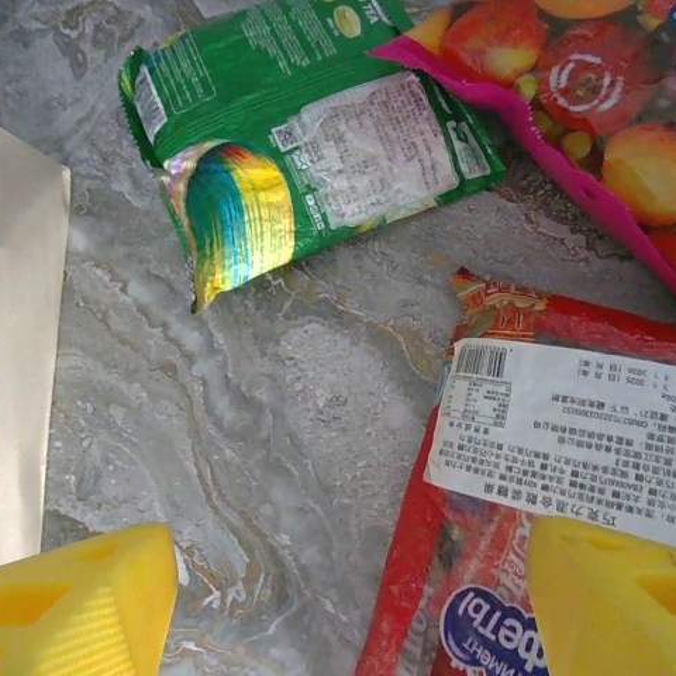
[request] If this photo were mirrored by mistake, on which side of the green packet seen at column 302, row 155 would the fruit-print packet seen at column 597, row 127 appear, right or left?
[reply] Left.
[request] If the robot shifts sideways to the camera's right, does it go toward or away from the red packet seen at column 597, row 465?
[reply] Toward.
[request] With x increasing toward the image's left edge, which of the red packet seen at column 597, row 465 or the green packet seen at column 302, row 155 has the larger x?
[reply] The green packet.
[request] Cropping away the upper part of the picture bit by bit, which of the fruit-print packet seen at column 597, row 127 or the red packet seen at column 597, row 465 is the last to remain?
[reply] The red packet.
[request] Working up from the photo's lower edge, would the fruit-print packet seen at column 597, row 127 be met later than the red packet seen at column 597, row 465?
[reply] Yes.
